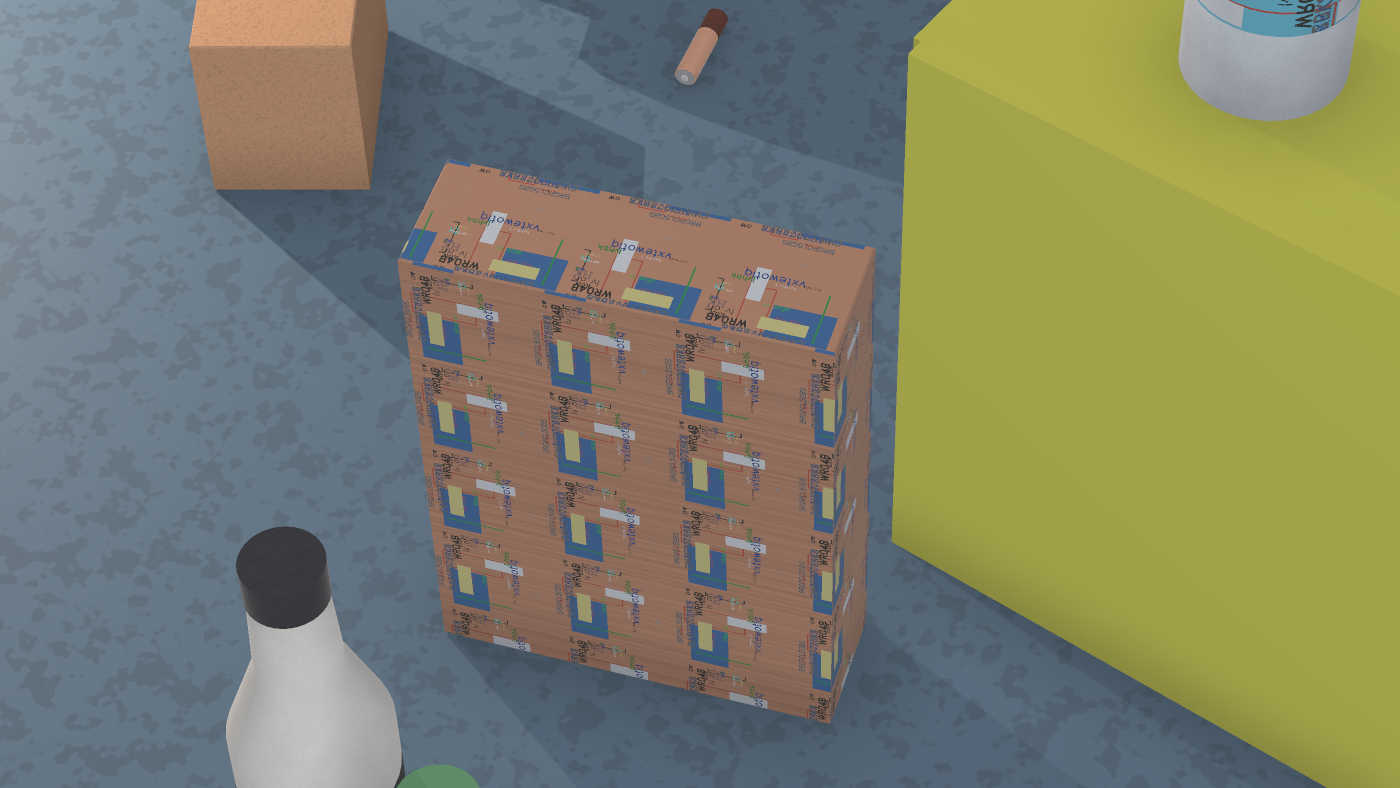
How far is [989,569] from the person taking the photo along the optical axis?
140.4cm

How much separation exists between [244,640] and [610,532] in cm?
18.0

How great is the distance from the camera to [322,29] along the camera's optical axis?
1.516 m

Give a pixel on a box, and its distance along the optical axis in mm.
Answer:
[644,434], 1274 mm

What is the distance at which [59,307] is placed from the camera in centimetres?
153.3

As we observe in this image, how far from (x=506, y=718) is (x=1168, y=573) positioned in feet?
0.887

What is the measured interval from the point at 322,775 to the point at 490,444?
0.169m

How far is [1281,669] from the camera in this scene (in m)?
1.321

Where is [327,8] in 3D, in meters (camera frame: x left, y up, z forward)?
(0.165, 0.170, 1.524)

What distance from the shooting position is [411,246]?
1.246m

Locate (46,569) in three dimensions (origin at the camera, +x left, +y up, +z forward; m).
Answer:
(0.272, -0.073, 1.437)

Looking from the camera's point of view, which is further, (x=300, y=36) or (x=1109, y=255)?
(x=300, y=36)

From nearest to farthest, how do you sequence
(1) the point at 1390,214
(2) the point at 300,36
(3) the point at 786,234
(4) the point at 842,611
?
(1) the point at 1390,214 < (3) the point at 786,234 < (4) the point at 842,611 < (2) the point at 300,36

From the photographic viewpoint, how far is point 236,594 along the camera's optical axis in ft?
4.679

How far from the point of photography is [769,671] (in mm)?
1362

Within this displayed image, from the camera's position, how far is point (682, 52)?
1632mm

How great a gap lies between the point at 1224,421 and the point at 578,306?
237 millimetres

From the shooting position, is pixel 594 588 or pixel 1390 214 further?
pixel 594 588
